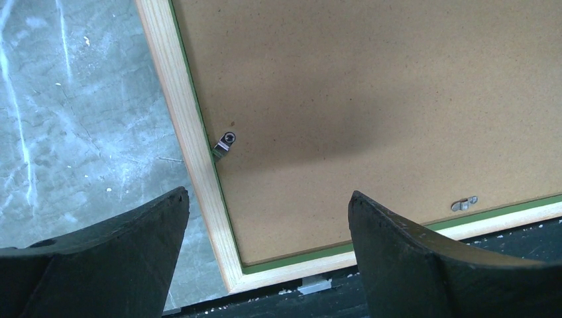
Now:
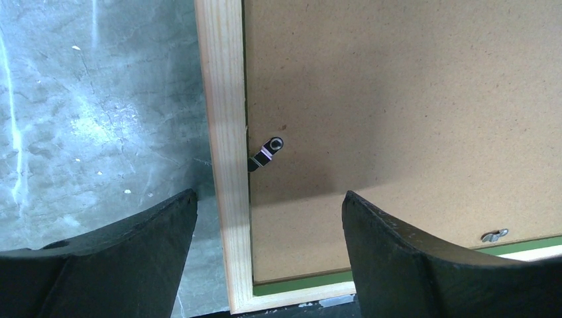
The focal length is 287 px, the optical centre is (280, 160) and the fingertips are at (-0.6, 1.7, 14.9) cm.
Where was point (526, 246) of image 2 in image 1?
[501, 212]
